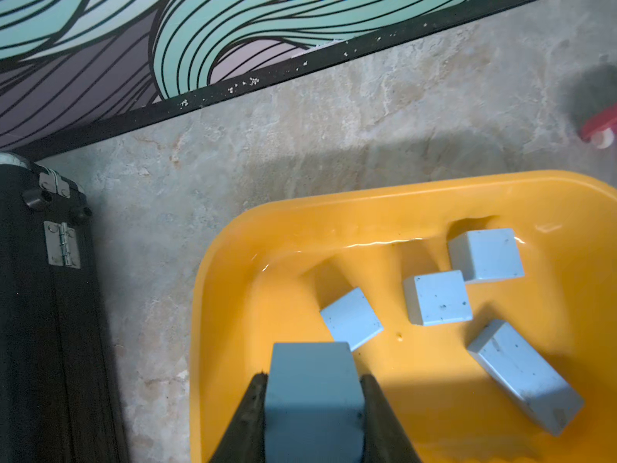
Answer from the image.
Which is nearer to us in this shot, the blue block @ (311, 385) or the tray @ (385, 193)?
The blue block
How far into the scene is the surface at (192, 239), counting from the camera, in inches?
8.8 inches
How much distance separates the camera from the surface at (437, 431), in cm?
17.0 centimeters
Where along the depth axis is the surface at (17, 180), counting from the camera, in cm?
17.7 centimeters
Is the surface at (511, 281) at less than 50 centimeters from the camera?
Yes
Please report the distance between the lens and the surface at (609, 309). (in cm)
14.9 centimeters
